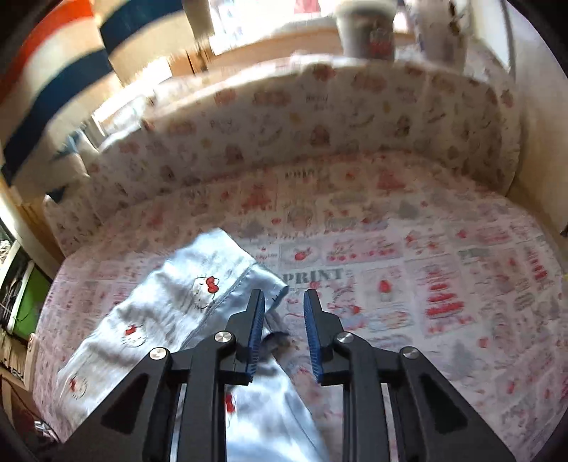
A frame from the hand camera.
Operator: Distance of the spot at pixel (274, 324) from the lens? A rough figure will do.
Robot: 162 mm
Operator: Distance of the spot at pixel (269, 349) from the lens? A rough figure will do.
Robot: 149 mm
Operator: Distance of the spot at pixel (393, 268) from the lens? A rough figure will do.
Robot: 175 mm
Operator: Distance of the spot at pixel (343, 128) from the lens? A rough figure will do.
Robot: 272 mm
